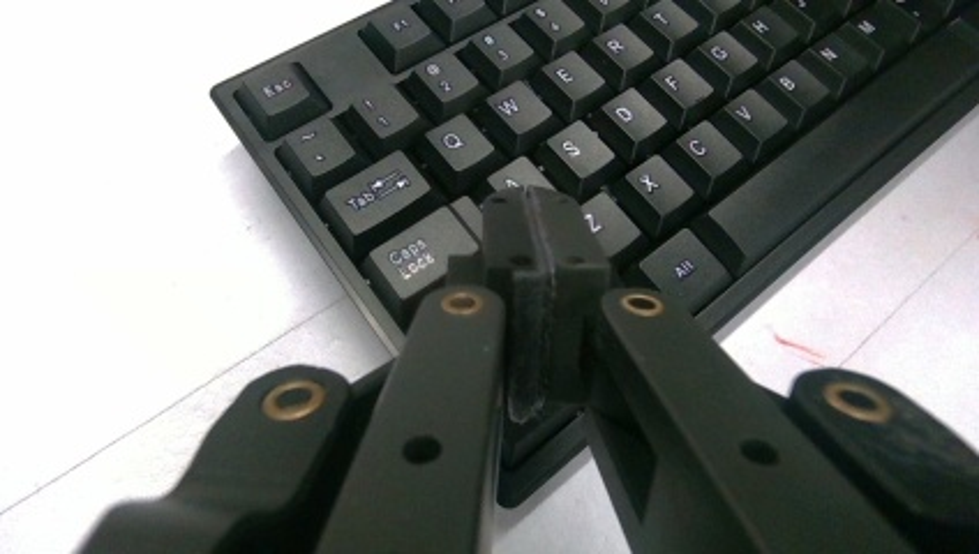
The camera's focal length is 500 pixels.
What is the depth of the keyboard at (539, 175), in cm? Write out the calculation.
Actual size: about 16.6 cm
Edge pixels: (264, 175), (892, 175)
Apparent size = 892 - 264 = 628 px
Depth = focal length * actual size / apparent size = 500 * 16.6 / 628 = 13.2 cm
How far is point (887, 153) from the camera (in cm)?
13.9
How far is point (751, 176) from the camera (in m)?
0.132
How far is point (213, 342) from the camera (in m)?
0.122
